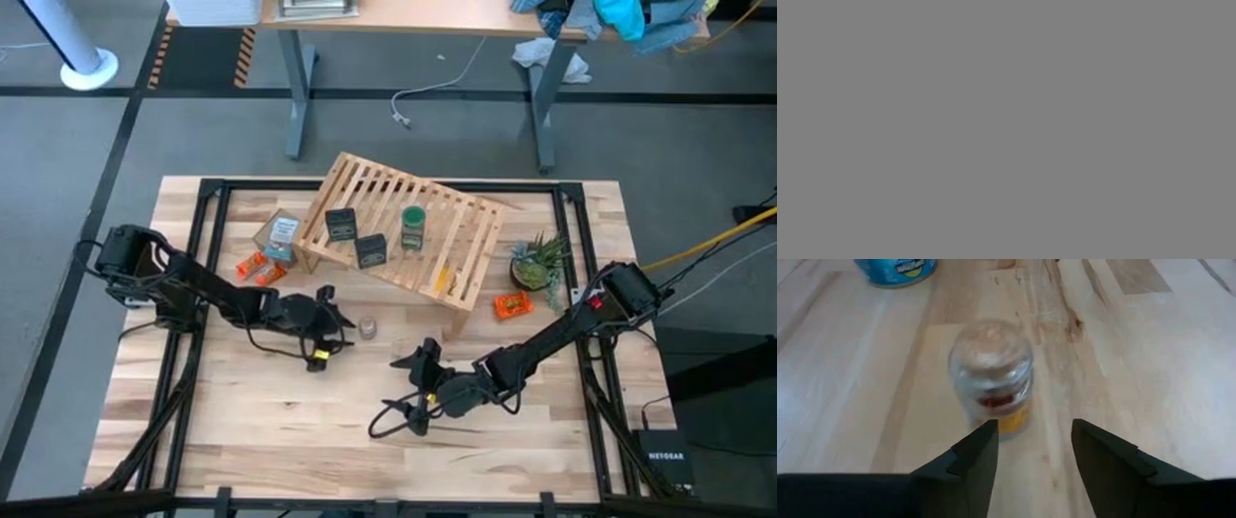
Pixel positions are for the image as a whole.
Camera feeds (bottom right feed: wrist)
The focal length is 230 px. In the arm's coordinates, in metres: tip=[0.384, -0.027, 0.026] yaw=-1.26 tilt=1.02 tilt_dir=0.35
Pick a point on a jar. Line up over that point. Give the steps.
Jar: at (993, 375)
Going straight down, the gripper lands at: (1029, 453)
Offset right in the picture ~ -0.014 m
Offset up in the picture ~ 0.009 m
Picture right, in the arm's axes = (cos(yaw), sin(yaw)) = (cos(-1.26), sin(-1.26)) = (0.306, -0.952)
Picture up, in the arm's axes = (-sin(yaw), cos(yaw)) = (0.952, 0.306)
Move = offset right * picture right + offset up * picture up = -0.014 * (0.306, -0.952) + 0.009 * (0.952, 0.306) = (0.004, 0.016) m
Goal = tip + move = (0.384, -0.027) + (0.004, 0.016) = (0.388, -0.011) m
Distance to move = sqrt(0.004**2 + 0.016**2) = 0.016 m
Lined up before the move (within 0.02 m)? 0.016 < 0.02, so yes
